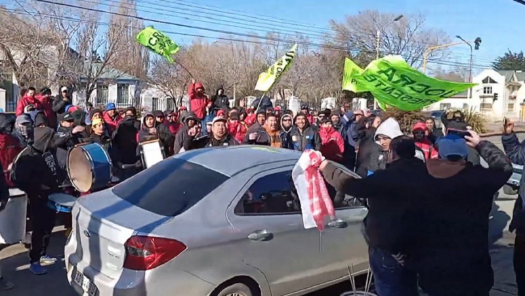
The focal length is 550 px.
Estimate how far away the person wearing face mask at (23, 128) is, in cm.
618.2
